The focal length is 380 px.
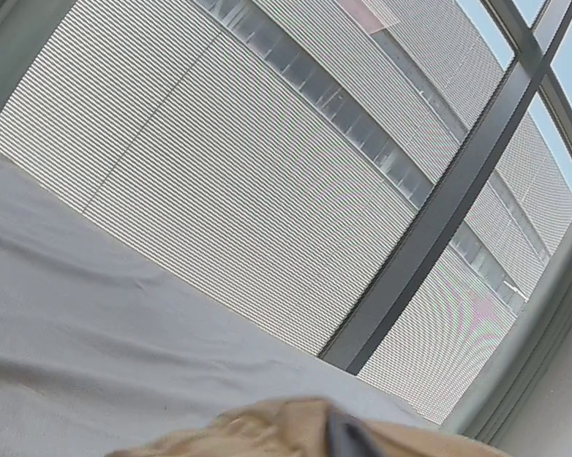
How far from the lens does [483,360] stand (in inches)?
65.47

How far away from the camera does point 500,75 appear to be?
152.9 cm

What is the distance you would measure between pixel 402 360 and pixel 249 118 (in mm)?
1095

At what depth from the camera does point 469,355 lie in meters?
1.62

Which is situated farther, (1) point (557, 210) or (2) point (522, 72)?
(1) point (557, 210)

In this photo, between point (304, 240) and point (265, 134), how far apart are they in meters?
0.38

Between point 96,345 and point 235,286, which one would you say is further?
point 235,286

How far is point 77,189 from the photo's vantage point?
0.97 metres

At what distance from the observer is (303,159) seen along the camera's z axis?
123.0cm

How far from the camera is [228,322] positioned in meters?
0.93

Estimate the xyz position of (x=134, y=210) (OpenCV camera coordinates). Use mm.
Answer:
(-436, -50, 1050)

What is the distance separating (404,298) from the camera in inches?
53.48

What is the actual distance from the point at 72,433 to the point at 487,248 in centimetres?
164.3

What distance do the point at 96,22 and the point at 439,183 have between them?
134.9 cm

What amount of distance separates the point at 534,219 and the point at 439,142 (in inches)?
26.69

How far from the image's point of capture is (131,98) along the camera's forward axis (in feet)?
3.21

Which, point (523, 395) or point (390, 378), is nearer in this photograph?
point (390, 378)

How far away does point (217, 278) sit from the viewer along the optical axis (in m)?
1.20

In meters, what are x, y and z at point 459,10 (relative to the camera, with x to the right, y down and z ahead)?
(0.727, -0.912, 1.366)

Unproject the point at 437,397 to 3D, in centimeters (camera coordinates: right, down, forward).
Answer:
(68.9, 77.6, 158.6)

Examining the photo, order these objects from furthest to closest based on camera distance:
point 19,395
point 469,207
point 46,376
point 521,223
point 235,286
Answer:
point 521,223, point 469,207, point 235,286, point 46,376, point 19,395

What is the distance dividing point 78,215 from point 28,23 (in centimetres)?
47.6

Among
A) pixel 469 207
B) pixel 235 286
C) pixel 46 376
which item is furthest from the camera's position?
pixel 469 207
